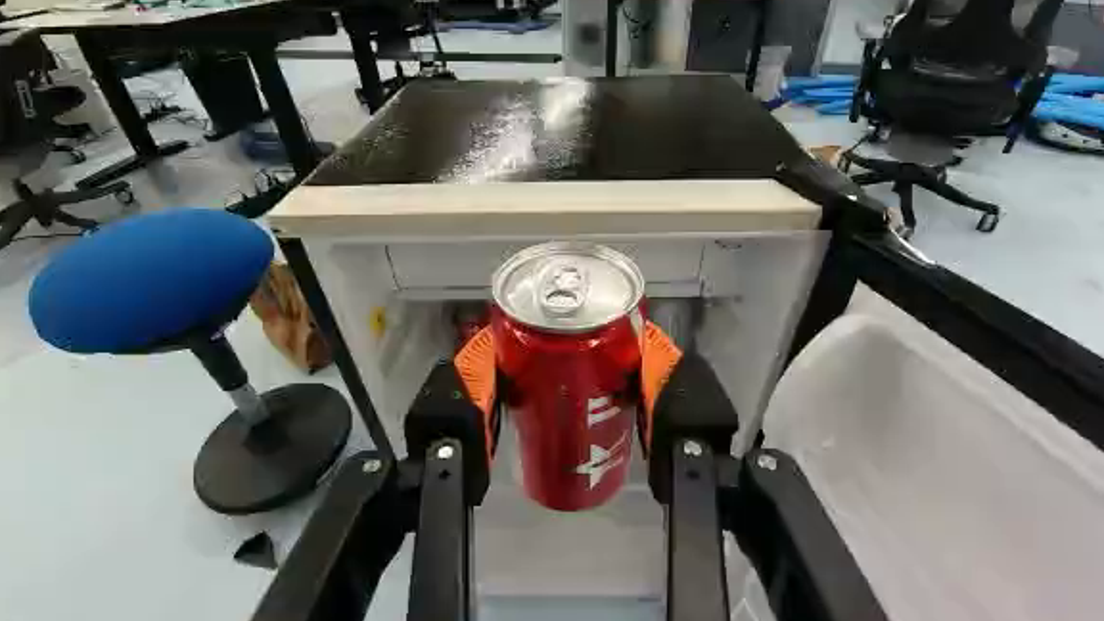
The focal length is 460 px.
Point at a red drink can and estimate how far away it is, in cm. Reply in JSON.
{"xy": [577, 434], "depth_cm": 17.8}
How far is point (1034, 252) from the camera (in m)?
1.629
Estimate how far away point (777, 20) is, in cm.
284.5
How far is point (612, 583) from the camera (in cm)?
81.8
